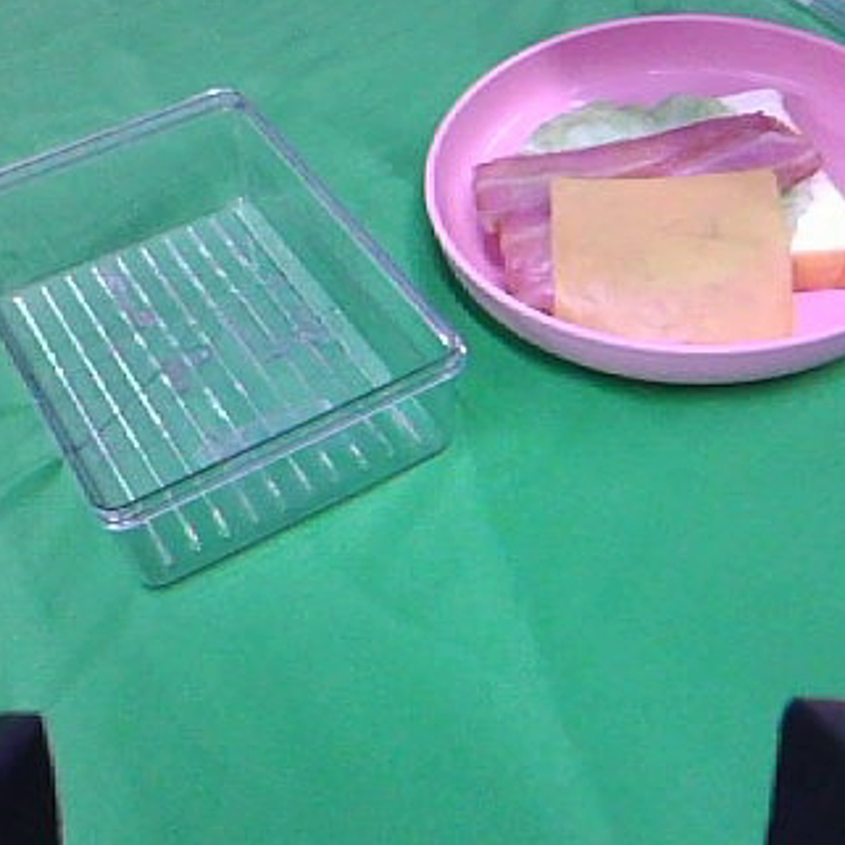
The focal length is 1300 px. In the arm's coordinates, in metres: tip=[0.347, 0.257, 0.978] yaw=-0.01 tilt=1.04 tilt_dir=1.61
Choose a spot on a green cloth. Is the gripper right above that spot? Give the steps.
Green cloth: at (417, 777)
Spot straight below the gripper: below the picture
Gap right in the picture ≈ -0.011 m
Gap up in the picture ≈ 0.116 m
Picture right, in the arm's axes = (cos(yaw), sin(yaw)) = (cos(-0.01), sin(-0.01)) = (1.000, -0.010)
Picture up, in the arm's axes = (-sin(yaw), cos(yaw)) = (0.010, 1.000)
Move = gap right × picture right + gap up × picture up = -0.011 × (1.000, -0.010) + 0.116 × (0.010, 1.000) = (-0.010, 0.116) m
New position = tip + move = (0.347, 0.257) + (-0.010, 0.116) = (0.337, 0.373) m
Length of the move = √((-0.010)² + 0.116²) = 0.116 m
Lined up (within 0.02 m)? 0.116 ≥ 0.02, so no
